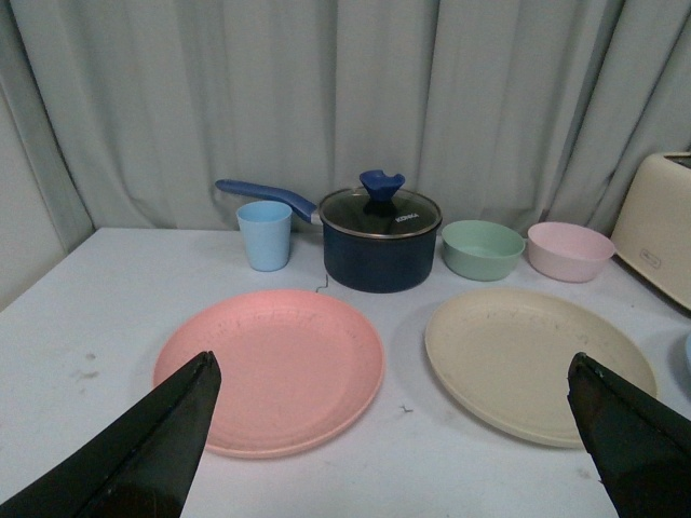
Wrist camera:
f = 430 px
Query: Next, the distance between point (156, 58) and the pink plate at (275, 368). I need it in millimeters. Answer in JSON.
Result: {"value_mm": 425}
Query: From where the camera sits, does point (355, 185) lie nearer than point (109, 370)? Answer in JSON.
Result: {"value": false}
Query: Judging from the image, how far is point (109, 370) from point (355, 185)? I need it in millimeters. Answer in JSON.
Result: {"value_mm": 413}
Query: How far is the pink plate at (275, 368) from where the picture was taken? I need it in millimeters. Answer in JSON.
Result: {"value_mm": 451}
